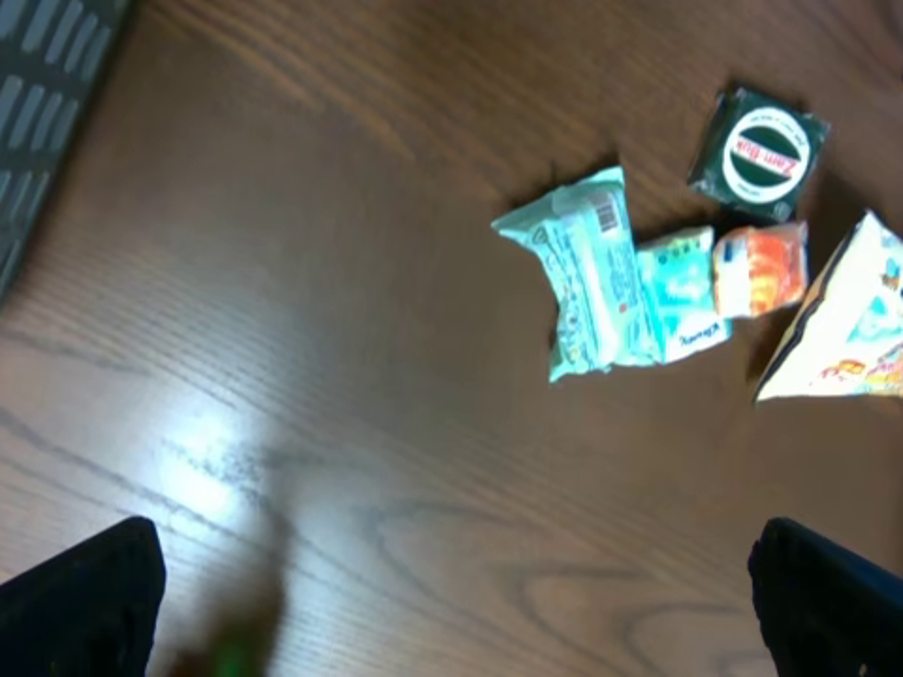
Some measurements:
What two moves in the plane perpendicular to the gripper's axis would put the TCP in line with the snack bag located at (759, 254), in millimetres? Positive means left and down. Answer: -180, 40
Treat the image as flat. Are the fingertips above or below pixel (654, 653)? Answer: above
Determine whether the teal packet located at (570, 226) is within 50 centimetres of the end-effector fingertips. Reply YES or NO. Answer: YES
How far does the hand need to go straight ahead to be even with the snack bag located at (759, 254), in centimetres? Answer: 27.1
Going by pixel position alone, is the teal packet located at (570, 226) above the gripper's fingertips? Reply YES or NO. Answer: YES
